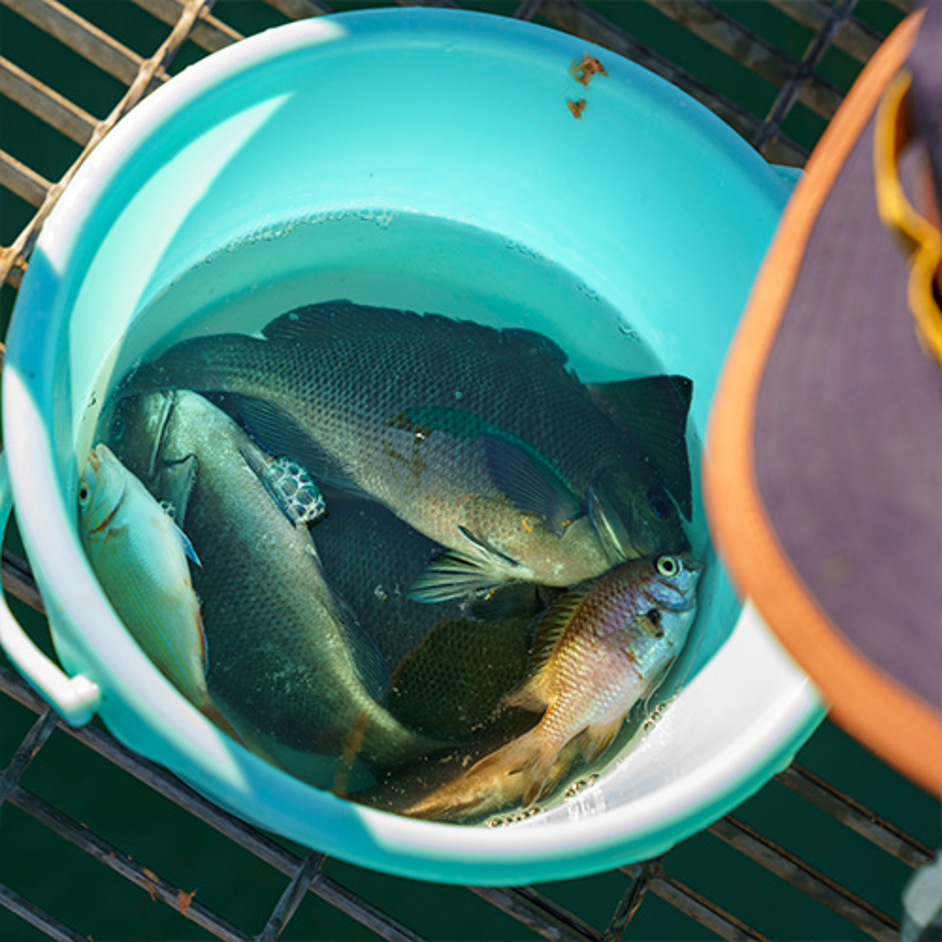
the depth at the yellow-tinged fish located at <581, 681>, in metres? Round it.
0.58 metres
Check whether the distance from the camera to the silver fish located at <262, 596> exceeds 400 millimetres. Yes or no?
yes
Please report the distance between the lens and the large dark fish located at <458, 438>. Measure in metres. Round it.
0.61 metres
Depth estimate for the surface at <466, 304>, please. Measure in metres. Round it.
0.66 metres
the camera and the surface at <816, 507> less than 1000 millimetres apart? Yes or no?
yes
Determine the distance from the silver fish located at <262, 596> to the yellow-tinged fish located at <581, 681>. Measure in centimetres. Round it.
12 centimetres
